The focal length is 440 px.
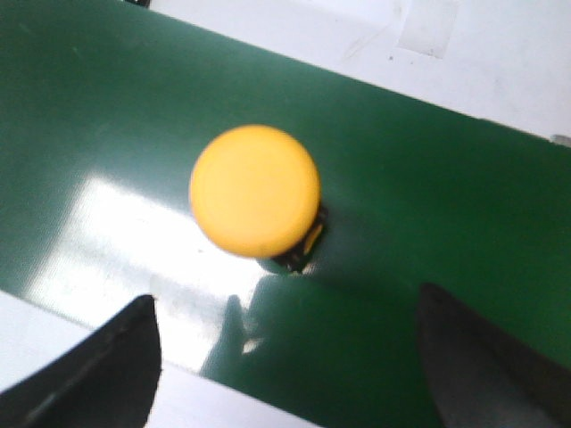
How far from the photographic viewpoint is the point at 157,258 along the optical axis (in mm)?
195

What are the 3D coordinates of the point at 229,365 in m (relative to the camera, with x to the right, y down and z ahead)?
(-0.025, 0.068, 0.186)

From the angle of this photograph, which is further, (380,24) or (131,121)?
(380,24)

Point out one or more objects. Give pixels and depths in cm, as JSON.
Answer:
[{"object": "yellow button", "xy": [255, 191], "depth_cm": 10.8}]

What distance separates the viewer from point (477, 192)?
0.193 meters

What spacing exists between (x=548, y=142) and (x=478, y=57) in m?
0.105

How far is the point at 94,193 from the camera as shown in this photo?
0.202 m

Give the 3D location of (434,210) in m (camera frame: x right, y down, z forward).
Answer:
(0.064, 0.003, 0.193)

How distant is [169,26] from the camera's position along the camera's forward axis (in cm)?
21.4

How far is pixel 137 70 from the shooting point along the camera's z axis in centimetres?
21.1

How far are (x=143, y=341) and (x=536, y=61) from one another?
0.933ft

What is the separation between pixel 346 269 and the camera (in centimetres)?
19.0

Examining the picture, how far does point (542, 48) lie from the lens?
0.912 ft

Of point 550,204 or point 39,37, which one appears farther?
point 39,37

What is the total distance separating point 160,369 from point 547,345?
0.510 ft

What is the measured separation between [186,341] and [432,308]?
120 mm

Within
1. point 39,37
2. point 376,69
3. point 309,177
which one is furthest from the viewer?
point 376,69

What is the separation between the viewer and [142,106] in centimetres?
20.8
